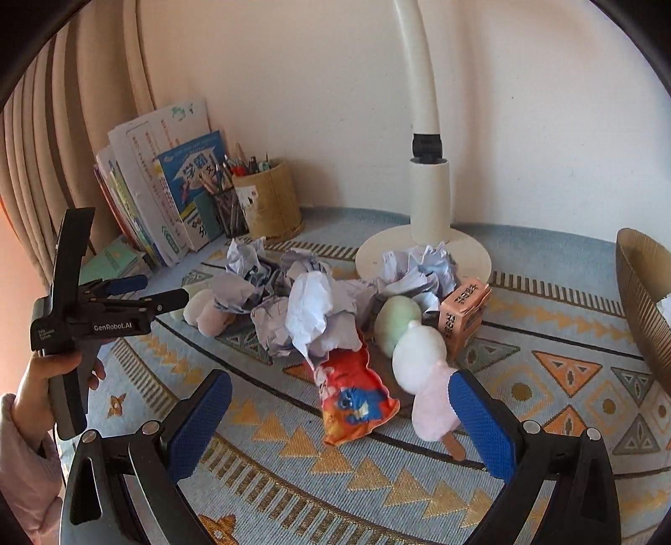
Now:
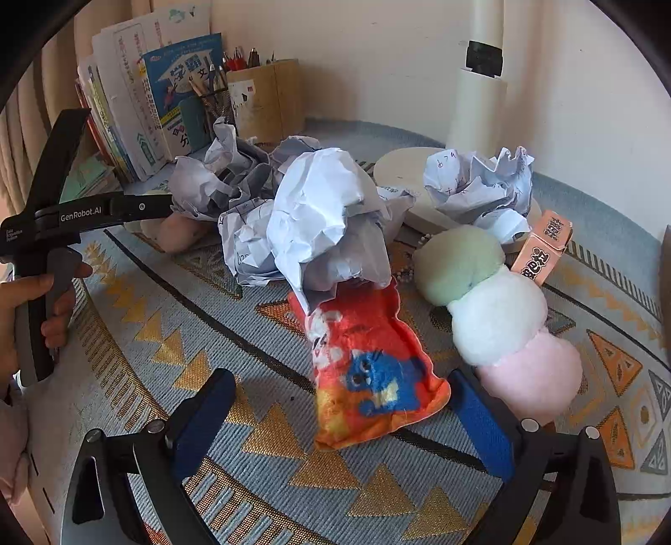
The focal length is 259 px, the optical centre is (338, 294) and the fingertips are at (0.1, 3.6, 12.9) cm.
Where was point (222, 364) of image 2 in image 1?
[263, 406]
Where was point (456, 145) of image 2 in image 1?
[413, 228]
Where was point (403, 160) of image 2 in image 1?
[377, 247]
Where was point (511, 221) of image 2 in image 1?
[433, 298]
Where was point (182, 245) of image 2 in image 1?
[220, 329]
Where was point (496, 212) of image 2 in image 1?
[423, 293]
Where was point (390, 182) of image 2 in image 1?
[366, 270]
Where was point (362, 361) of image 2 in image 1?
[346, 393]
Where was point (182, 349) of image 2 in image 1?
[235, 400]
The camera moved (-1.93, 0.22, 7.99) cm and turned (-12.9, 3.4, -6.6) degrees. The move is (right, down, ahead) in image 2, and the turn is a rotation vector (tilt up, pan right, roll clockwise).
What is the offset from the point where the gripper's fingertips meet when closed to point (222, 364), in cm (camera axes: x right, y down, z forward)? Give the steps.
In image 1: (263, 406)
Lens distortion: too large to triangulate
Estimated depth ≈ 12.3 cm
Right of the camera ≈ -6.1 cm
Down from the camera ≈ 3.7 cm
From the fingertips = (right, down, depth) - fingertips = (-6.1, 3.7, 12.3) - (0.1, 3.6, 12.9) = (-6.2, 0.1, -0.6) cm
Between the fingers? no
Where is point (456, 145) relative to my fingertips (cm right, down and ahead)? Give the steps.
In image 1: (413, 228)
Lens distortion: too large to triangulate
Estimated depth ≈ 19.3 cm
Right of the camera ≈ 10.9 cm
Down from the camera ≈ -13.8 cm
From the fingertips = (right, down, depth) - fingertips = (10.9, -13.8, 19.3) - (0.1, 3.6, 12.9) = (10.8, -17.4, 6.4) cm
Between the fingers? no
